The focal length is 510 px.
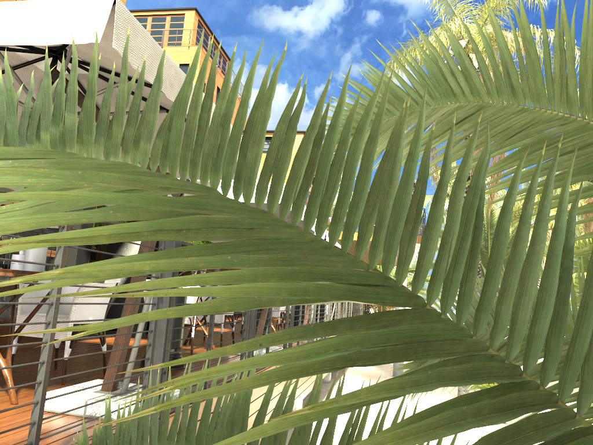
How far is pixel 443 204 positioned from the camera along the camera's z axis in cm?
60

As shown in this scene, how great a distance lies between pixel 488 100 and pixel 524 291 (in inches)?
40.8

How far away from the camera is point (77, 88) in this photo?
859 millimetres

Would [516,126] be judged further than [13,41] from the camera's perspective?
No

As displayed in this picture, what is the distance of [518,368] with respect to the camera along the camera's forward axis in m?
0.46

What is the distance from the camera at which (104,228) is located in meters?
0.44

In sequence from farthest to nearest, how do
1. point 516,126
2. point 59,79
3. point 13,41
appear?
1. point 13,41
2. point 516,126
3. point 59,79

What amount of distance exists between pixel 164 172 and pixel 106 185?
136 mm

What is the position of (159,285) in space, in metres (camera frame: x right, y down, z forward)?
(-0.09, 0.05, 0.35)

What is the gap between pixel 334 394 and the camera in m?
13.6

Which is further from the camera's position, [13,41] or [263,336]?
[13,41]

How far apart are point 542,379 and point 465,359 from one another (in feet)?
0.29

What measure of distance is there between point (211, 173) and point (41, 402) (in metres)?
1.62

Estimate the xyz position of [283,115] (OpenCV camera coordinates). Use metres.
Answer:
(-0.02, -0.14, 0.74)

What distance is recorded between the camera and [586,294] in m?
0.51

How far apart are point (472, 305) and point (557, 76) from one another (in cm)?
109

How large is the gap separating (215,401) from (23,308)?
1.55 m

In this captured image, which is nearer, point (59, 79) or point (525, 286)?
point (525, 286)

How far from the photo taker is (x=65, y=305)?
13.6ft

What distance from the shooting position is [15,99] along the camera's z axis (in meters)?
0.90

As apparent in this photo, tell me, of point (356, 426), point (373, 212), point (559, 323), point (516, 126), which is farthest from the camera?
point (516, 126)

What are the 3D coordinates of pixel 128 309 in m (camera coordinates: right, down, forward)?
(-1.01, 0.58, 3.08)

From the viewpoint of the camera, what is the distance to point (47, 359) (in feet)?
6.16
